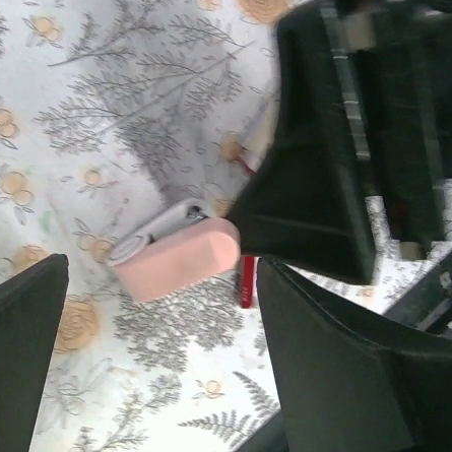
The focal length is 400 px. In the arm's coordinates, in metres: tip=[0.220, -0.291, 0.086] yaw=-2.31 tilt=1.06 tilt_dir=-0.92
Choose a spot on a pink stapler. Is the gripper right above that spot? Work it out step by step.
Pink stapler: at (186, 246)
Going straight down, the gripper lands at: (130, 265)
Gap right in the picture ≈ 0.022 m
Gap up in the picture ≈ 0.009 m
Picture right, in the arm's axes = (cos(yaw), sin(yaw)) = (cos(-2.31), sin(-2.31)) = (-0.674, -0.739)
Picture up, in the arm's axes = (-sin(yaw), cos(yaw)) = (0.739, -0.674)
Move = gap right * picture right + gap up * picture up = 0.022 * (-0.674, -0.739) + 0.009 * (0.739, -0.674) = (-0.008, -0.022) m
New position = tip + move = (0.220, -0.291) + (-0.008, -0.022) = (0.212, -0.313) m
Distance to move = sqrt((-0.008)^2 + (-0.022)^2) = 0.023 m
Lined up (within 0.02 m)? 0.023 >= 0.02, so no
